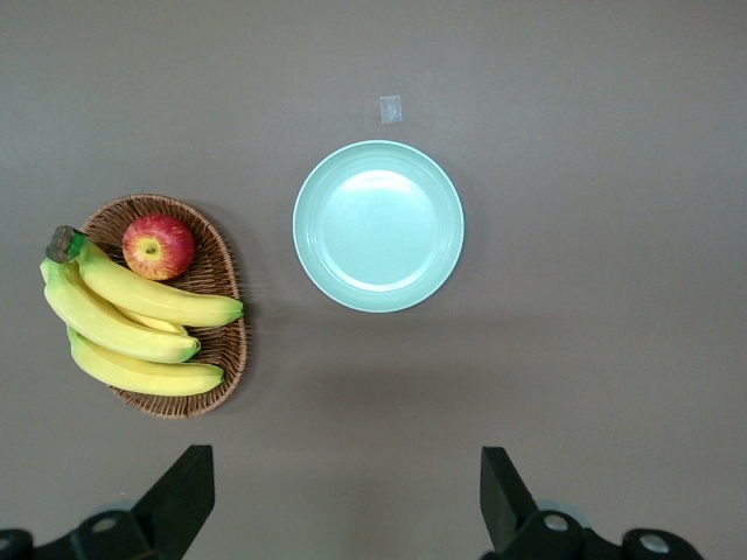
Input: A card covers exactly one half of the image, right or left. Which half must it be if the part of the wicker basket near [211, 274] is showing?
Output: Right.
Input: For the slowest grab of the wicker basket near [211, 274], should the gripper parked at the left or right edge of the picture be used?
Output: Right.
